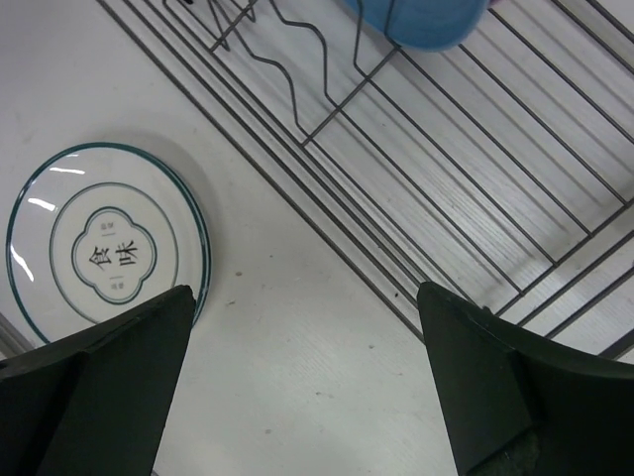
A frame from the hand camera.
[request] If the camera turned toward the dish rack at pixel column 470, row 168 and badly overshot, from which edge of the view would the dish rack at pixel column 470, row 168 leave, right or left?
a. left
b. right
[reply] a
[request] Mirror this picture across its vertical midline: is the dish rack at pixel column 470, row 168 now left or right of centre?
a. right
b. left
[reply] b
